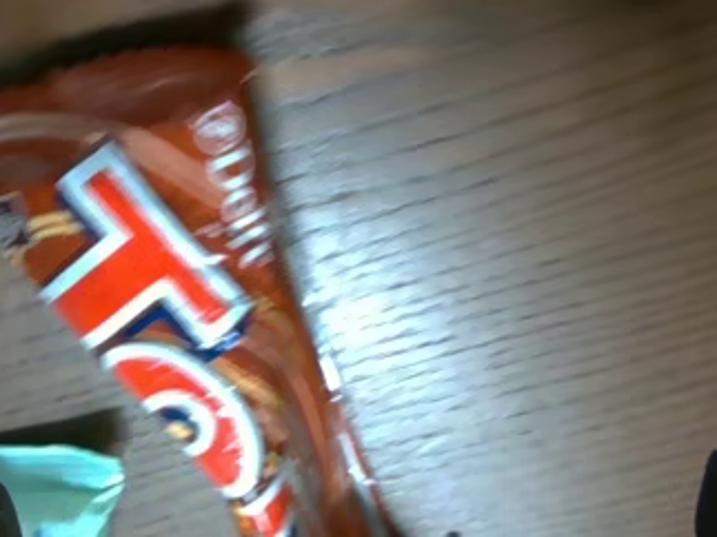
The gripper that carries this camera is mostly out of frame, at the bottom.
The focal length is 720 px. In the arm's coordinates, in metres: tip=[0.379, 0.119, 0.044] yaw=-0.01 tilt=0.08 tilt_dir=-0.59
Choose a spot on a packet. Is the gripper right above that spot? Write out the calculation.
Packet: at (103, 158)
Spot straight below the gripper: (322, 319)
Gap right in the image ≈ -0.032 m
Gap up in the image ≈ 0.041 m
Image right, in the arm's axes = (cos(yaw), sin(yaw)) = (cos(-0.01), sin(-0.01)) = (1.000, -0.010)
Image up, in the arm's axes = (-sin(yaw), cos(yaw)) = (0.010, 1.000)
Move = gap right × image right + gap up × image up = -0.032 × (1.000, -0.010) + 0.041 × (0.010, 1.000) = (-0.032, 0.041) m
Target = tip + move = (0.379, 0.119) + (-0.032, 0.041) = (0.347, 0.160) m
Distance to move = √((-0.032)² + 0.041²) = 0.052 m
Lined up (within 0.02 m)? 0.052 ≥ 0.02, so no
